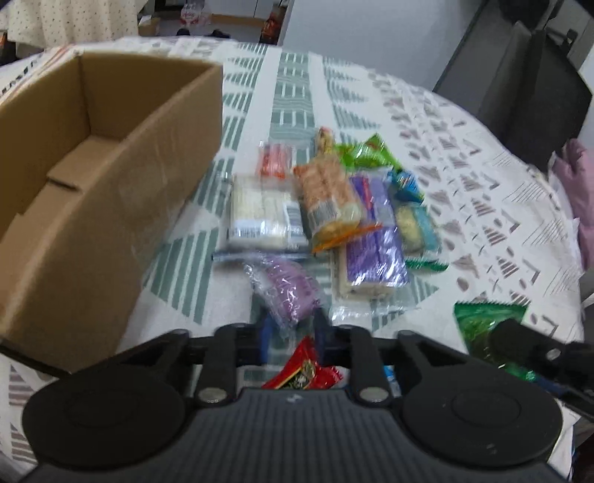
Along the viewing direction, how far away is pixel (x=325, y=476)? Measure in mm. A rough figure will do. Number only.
36
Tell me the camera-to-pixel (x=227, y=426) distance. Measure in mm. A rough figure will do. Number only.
49
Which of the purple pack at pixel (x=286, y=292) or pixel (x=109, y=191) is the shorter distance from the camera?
pixel (x=109, y=191)
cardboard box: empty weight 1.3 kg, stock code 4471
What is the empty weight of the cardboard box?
1.3 kg
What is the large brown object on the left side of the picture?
It is an open cardboard box.
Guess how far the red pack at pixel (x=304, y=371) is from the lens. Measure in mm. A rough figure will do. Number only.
141
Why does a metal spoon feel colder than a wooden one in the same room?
Metal conducts heat away from your hand faster than wood does.
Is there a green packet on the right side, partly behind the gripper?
Yes, there is.
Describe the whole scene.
A pile of small, colorful wrapped packets lies on a surface covered with a white patterned cloth. An open cardboard box sits to the left, and black gripper parts fill the bottom of the view.
